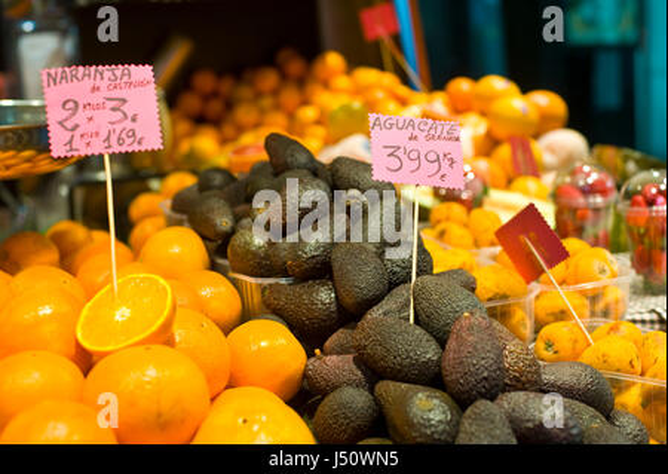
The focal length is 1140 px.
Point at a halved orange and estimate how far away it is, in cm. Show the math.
Pixel: (128, 315)
Opposite edges: (77, 338), (172, 296)
Apparent size = sqrt((172 - 77)^2 + (338 - 296)^2) = 104 px
True size ≈ 7.8 cm
Depth = focal length * true size / apparent size = 1140 * 7.8 / 104 = 85.5 cm
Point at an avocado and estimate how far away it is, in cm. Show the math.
Pixel: (472, 360)
Opposite edges: (465, 290), (469, 404)
Apparent size = sqrt((469 - 465)^2 + (404 - 290)^2) = 114 px
True size ≈ 8.0 cm
Depth = focal length * true size / apparent size = 1140 * 8.0 / 114 = 80.0 cm
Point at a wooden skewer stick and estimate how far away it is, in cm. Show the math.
Pixel: (110, 220)
Opposite edges: (106, 153), (116, 296)
Apparent size = sqrt((116 - 106)^2 + (296 - 153)^2) = 143 px
True size ≈ 11.2 cm
Depth = focal length * true size / apparent size = 1140 * 11.2 / 143 = 89.3 cm
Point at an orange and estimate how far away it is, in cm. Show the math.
Pixel: (150, 394)
Opposite edges: (91, 372), (205, 413)
Apparent size = sqrt((205 - 91)^2 + (413 - 372)^2) = 121 px
True size ≈ 8.3 cm
Depth = focal length * true size / apparent size = 1140 * 8.3 / 121 = 78.2 cm
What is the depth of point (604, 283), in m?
1.110
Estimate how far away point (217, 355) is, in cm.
85.6
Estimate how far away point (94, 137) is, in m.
0.907
